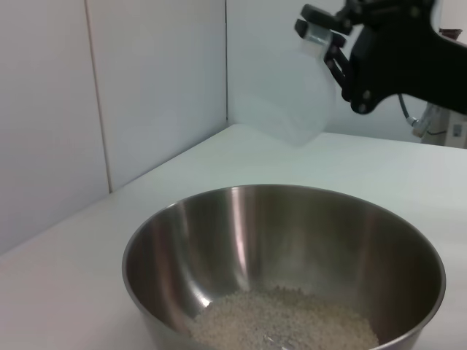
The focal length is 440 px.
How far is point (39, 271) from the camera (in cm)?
44.8
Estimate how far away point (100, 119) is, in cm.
57.3
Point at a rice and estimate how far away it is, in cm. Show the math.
Pixel: (278, 319)
Opposite edges: (194, 319), (366, 319)
Span in the image = 366 - 194 = 172 px
Real span ≈ 13.9 cm
Distance = focal length · real span / span in the image = 440 · 13.9 / 172 = 35.6 cm
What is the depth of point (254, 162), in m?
0.718
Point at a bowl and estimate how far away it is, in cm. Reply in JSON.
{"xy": [217, 243], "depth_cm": 40.4}
